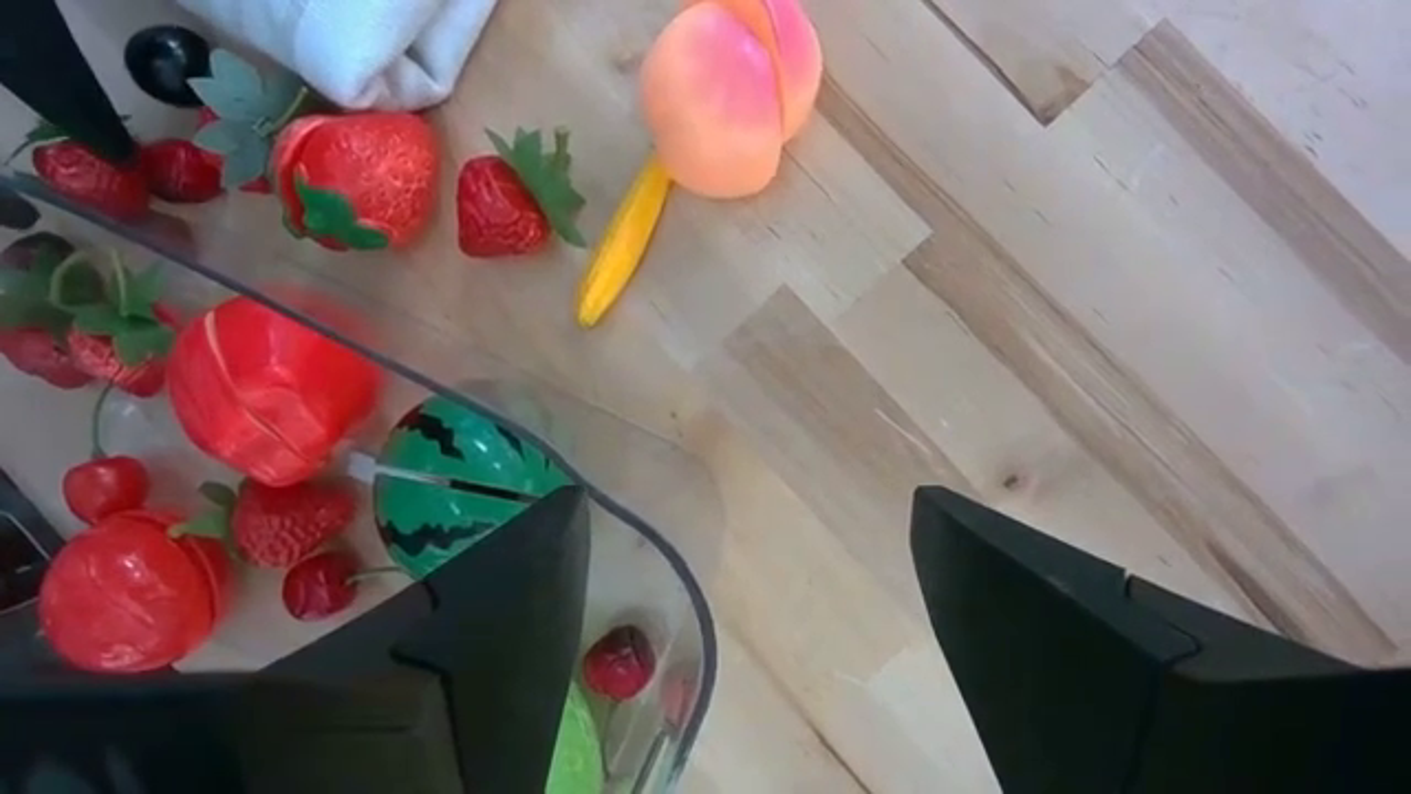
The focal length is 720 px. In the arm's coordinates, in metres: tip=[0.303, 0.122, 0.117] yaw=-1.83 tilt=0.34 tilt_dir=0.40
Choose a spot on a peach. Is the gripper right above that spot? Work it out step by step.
Peach: pixel (733, 93)
Where the gripper would land: (819, 415)
Error right in the picture ≈ -0.022 m
Error up in the picture ≈ 0.089 m
Picture right, in the arm's axes = (cos(yaw), sin(yaw)) = (cos(-1.83), sin(-1.83)) = (-0.256, -0.967)
Picture up, in the arm's axes = (-sin(yaw), cos(yaw)) = (0.967, -0.256)
Move = error right × picture right + error up × picture up = -0.022 × (-0.256, -0.967) + 0.089 × (0.967, -0.256) = (0.092, -0.002) m
Goal = tip + move = (0.303, 0.122) + (0.092, -0.002) = (0.395, 0.120) m
Length of the move = √(0.092² + (-0.002)²) = 0.092 m
Lined up (within 0.02 m)? 0.092 ≥ 0.02, so no
